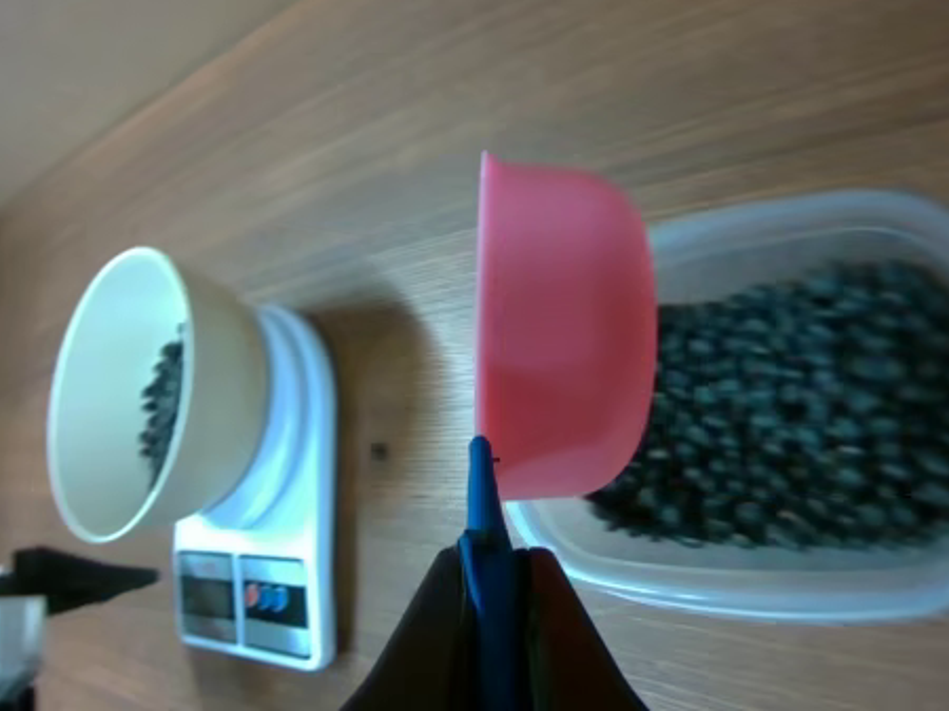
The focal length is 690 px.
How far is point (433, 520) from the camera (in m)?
0.362
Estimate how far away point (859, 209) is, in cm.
19.2
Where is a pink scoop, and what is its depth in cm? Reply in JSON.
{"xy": [564, 254], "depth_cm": 13.1}
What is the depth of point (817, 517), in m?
0.220
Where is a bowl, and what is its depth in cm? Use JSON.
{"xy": [148, 298], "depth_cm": 44.2}
